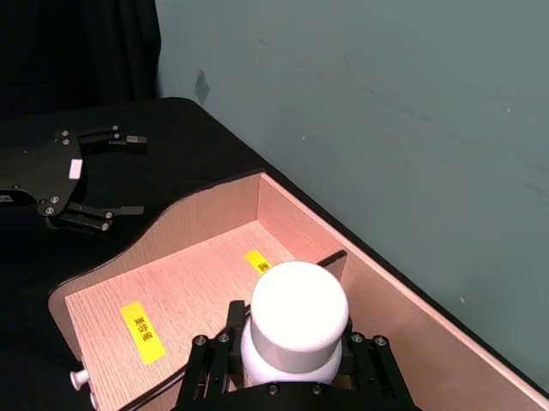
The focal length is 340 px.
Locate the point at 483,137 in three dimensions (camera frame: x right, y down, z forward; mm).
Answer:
(189, -61, 300)

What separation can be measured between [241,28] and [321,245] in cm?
44.6

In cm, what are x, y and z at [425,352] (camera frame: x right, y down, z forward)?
(9.5, 9.2, 20.9)

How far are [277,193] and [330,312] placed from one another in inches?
7.14

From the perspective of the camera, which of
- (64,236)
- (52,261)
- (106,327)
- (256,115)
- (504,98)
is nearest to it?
(106,327)

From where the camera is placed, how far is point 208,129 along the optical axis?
67.4 cm

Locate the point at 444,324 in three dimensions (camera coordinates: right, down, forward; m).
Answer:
(0.099, 0.068, 0.193)

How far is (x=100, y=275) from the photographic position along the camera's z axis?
255 millimetres

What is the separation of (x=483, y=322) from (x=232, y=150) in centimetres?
45.5

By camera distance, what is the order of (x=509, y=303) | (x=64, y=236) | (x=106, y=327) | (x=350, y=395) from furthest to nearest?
(x=64, y=236) → (x=509, y=303) → (x=106, y=327) → (x=350, y=395)

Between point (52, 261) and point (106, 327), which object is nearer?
point (106, 327)

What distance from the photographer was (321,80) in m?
0.443

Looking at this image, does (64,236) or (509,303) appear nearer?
(509,303)

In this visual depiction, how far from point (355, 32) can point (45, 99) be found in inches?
30.25

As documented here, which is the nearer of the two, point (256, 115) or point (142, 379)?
point (142, 379)

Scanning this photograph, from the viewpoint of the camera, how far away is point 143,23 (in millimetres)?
803

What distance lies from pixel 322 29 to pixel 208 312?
0.358 metres

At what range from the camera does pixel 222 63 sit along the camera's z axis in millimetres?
638

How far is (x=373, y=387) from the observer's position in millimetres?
116

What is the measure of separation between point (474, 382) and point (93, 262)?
1.220 ft

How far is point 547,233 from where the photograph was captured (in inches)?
11.11

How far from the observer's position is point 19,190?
263 mm

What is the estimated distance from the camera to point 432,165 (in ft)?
1.146
